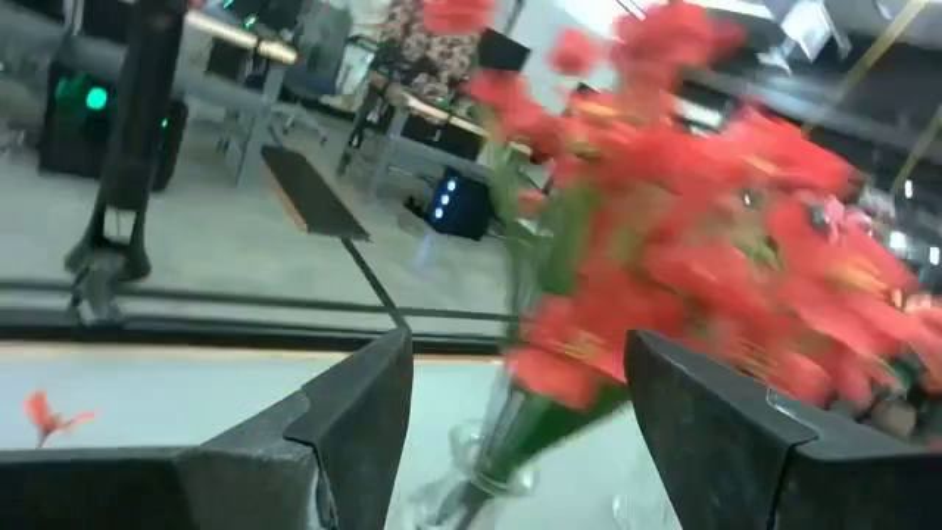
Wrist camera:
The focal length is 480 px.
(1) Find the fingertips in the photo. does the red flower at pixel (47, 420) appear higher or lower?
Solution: Lower
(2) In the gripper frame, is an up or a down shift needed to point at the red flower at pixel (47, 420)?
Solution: Down
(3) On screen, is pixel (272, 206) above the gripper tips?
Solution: Yes
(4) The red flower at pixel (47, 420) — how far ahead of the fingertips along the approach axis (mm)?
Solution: 156mm
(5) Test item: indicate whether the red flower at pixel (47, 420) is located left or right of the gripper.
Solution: Left
